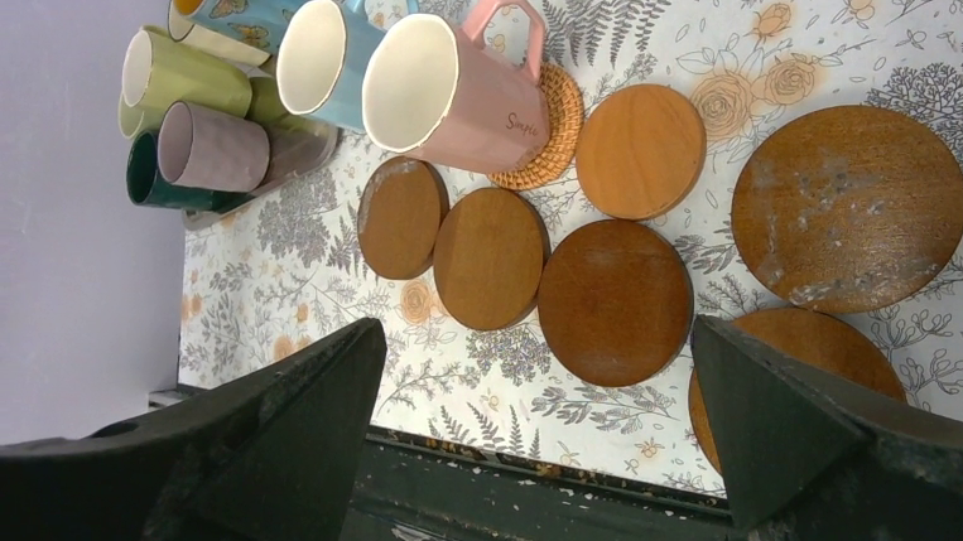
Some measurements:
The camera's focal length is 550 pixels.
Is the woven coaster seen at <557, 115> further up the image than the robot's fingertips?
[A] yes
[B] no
[A]
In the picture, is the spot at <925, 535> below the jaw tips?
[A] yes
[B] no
[A]
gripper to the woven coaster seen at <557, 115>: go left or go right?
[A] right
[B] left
[A]
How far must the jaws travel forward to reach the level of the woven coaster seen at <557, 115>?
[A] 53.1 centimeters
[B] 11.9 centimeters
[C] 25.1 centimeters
[C]
